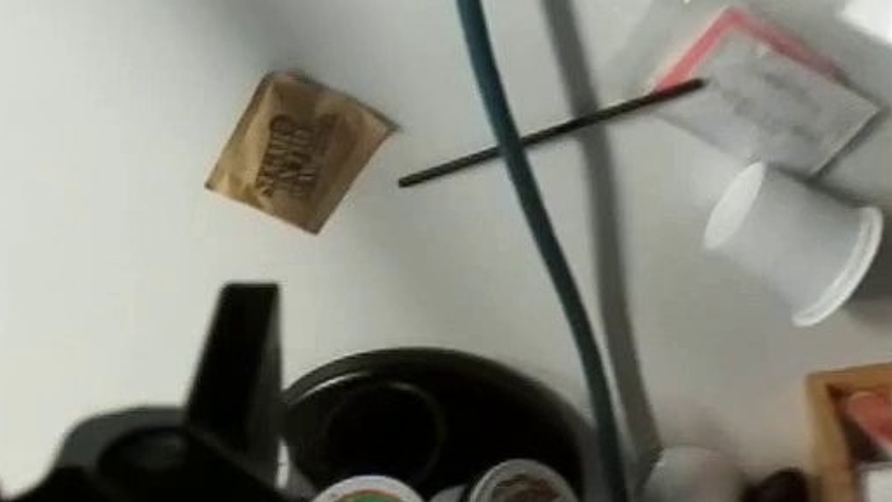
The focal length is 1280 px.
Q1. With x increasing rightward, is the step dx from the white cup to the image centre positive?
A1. No

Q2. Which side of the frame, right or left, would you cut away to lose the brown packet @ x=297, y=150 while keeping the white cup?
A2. Left

